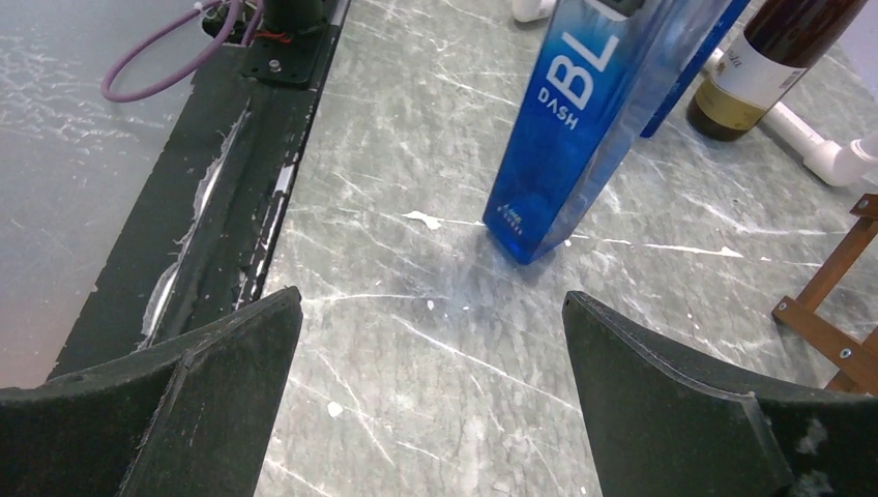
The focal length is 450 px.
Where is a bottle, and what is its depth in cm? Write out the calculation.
Location: (794, 28)
Edges: (744, 30), (797, 80)
Size in pixels = sqrt((797 - 744)**2 + (80 - 30)**2) = 73 px
Real size ~ 7.1 cm
Depth = focal length * real size / size in pixels = 450 * 7.1 / 73 = 43.8 cm
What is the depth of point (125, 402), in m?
0.070
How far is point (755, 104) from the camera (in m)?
0.460
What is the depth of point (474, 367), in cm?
34.4
